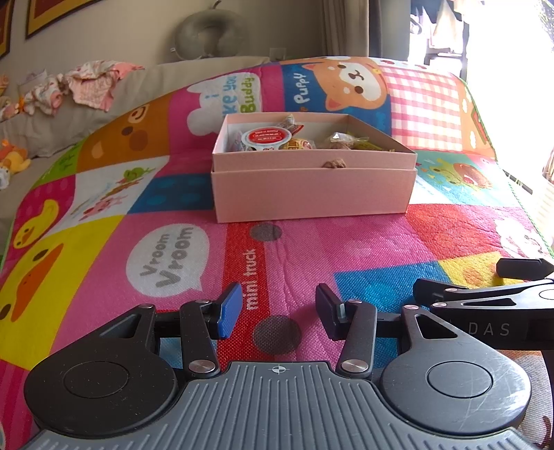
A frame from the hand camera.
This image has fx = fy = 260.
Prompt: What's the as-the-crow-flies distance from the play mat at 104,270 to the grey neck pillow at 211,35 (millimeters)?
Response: 1165mm

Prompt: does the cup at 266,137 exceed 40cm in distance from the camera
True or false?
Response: False

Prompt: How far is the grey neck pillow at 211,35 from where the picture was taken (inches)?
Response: 35.6in

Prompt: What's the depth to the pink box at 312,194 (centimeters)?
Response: 23.3cm

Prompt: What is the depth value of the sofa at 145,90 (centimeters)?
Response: 85.3cm

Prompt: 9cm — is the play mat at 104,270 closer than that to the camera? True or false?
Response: False

